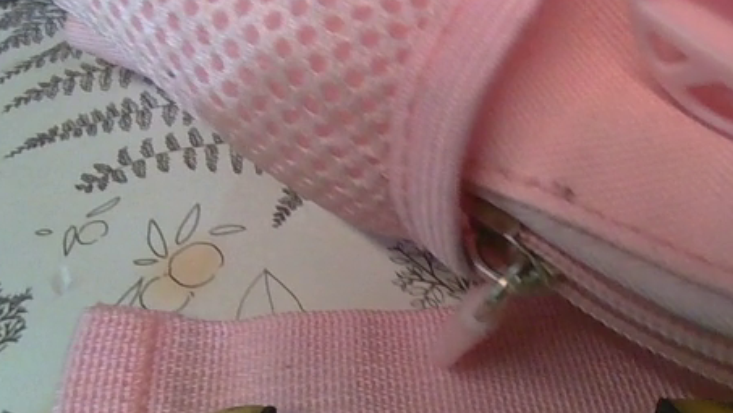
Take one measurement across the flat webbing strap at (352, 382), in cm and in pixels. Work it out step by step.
Physical span ≈ 10.4 cm
Edges: (64, 387), (697, 378)
Span in the image = √((697 - 64)² + (387 - 378)²) = 633 px
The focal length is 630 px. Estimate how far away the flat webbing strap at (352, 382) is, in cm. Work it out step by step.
Depth = focal length · physical span / span in the image = 630 · 10.4 / 633 = 10.4 cm
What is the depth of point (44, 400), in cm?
10.2
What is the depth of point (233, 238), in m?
0.125
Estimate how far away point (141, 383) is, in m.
0.104
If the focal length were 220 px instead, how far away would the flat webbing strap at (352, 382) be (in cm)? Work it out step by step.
Depth = focal length · physical span / span in the image = 220 · 10.4 / 633 = 3.6 cm
